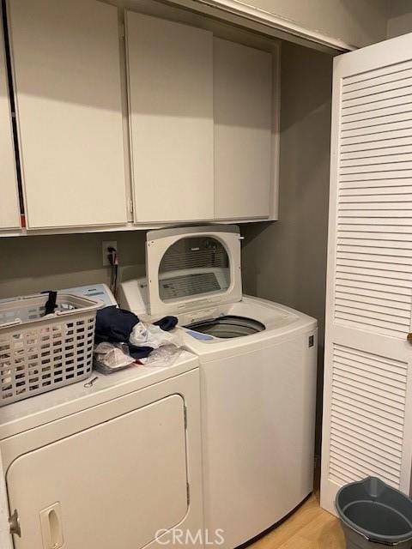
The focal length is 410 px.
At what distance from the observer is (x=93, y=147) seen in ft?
5.27

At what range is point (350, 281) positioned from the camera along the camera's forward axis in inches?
70.4

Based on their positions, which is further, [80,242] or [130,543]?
[80,242]

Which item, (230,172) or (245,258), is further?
(245,258)

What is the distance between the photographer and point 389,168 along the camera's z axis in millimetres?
1602

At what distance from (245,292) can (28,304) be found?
161cm

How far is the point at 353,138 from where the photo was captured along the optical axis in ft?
5.59

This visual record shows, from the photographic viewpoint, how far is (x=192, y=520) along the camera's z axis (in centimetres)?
161

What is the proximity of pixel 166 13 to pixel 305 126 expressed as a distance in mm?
938

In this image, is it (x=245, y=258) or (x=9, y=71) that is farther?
(x=245, y=258)

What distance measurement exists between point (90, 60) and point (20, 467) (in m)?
1.41

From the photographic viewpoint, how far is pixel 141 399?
4.50ft

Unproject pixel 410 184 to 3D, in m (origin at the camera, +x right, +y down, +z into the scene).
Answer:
(0.78, -0.34, 1.55)

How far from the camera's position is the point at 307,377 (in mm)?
1969

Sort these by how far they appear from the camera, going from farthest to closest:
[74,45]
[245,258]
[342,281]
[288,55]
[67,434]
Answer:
[245,258]
[288,55]
[342,281]
[74,45]
[67,434]

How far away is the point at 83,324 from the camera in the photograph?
4.23 feet

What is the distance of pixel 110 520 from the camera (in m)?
1.33

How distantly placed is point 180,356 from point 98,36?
1.26 m

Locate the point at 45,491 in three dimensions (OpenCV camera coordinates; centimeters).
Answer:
(-46, 62, 117)

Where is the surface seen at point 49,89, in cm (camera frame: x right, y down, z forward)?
(-56, -66, 146)

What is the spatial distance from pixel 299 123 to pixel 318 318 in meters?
1.11

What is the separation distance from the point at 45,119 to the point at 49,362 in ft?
2.84

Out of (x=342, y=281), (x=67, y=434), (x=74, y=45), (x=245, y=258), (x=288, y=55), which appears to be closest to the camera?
(x=67, y=434)
